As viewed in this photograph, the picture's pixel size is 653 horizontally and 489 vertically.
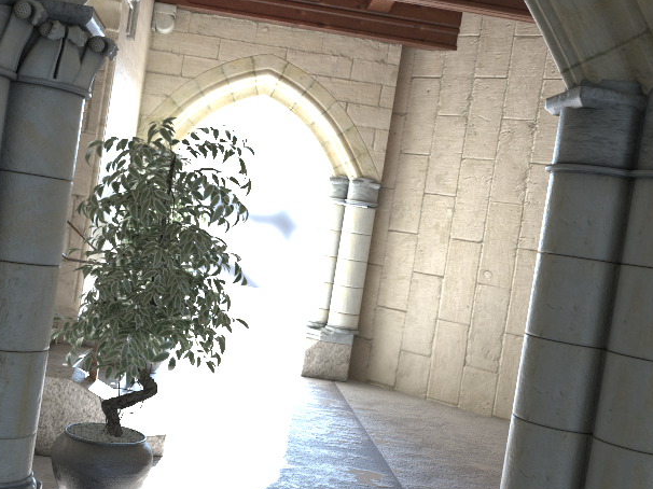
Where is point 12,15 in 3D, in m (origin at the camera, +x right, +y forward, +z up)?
(-0.78, 2.32, 0.57)

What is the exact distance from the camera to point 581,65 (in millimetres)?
2620

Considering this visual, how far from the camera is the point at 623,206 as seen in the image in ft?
8.52

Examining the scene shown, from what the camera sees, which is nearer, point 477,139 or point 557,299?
point 557,299

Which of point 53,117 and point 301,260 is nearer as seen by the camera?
point 53,117

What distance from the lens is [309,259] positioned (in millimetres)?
10083

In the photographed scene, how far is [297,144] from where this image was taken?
1004cm

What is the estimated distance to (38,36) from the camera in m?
2.41

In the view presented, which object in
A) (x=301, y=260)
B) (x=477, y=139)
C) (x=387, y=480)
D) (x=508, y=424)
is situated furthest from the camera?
(x=301, y=260)

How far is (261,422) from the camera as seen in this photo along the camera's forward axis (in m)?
6.03

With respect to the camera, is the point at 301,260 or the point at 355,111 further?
the point at 301,260

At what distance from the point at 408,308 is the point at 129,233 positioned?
4.83 m

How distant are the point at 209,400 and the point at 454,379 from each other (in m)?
2.32

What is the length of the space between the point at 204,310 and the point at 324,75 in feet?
15.6

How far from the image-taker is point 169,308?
3.59 meters

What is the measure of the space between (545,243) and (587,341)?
0.95 ft

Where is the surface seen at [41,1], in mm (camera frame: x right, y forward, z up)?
(-726, 2399, 619)

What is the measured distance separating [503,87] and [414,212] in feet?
4.19

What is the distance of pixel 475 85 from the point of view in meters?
8.01

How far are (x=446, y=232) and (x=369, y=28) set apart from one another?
72.0 inches

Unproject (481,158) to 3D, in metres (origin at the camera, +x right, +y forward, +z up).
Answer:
(1.26, 7.92, 0.70)

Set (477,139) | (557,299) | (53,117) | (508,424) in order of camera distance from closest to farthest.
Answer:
(53,117) → (557,299) → (508,424) → (477,139)

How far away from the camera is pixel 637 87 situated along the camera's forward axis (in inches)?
102
